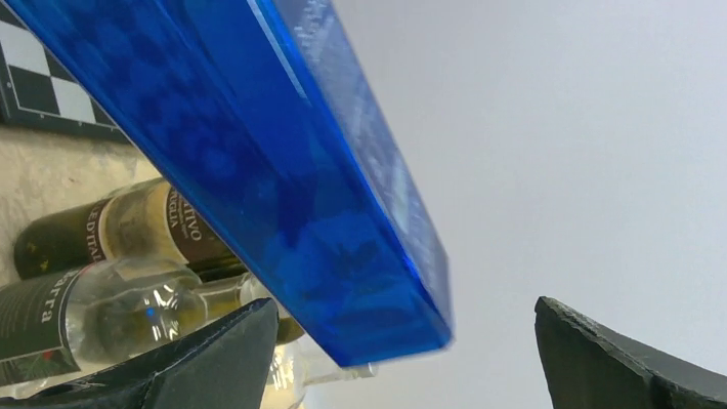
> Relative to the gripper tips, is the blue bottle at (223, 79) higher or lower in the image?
higher
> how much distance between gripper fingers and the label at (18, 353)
26.5 centimeters
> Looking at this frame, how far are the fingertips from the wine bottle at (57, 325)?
23.6 centimeters
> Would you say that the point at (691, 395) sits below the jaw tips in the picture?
yes
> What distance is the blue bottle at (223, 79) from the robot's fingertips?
9.1 centimeters
